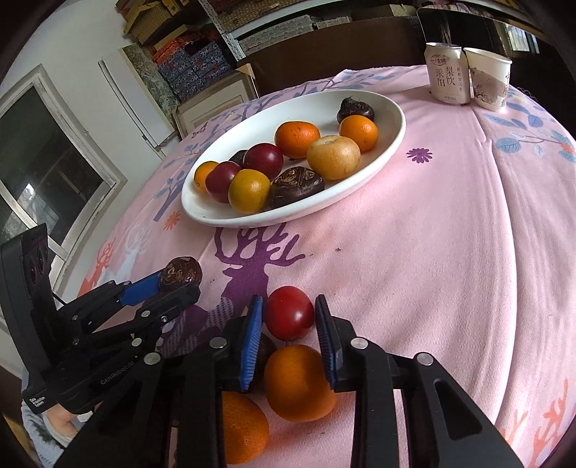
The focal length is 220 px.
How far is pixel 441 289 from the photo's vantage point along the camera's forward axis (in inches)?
4.09

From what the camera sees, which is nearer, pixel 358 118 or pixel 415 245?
pixel 415 245

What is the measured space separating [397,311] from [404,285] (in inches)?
0.65

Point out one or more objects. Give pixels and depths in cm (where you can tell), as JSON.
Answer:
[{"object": "red plum", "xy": [290, 312], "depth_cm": 11.1}, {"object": "orange", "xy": [299, 382], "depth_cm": 8.3}, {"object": "white plate", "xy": [391, 144]}, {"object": "pink desk", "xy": [432, 252], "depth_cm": 11.9}]

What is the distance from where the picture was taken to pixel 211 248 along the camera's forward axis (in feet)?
0.670

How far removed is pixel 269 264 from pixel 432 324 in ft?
0.390

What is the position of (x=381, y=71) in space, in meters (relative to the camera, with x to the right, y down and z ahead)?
(0.196, -0.374, 0.335)

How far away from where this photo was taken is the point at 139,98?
94.6cm

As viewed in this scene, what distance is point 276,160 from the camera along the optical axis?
0.193 m

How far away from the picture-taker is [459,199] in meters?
0.127

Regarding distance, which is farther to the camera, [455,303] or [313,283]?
[313,283]

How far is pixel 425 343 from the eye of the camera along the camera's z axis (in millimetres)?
92

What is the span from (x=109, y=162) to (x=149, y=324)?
4.525 ft

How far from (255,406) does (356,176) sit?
14.5 cm

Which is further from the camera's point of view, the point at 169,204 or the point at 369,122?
the point at 169,204

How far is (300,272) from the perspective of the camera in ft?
0.495

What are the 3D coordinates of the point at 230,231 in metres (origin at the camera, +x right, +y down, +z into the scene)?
(-0.056, -0.014, 0.207)

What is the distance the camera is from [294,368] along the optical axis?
0.088 metres
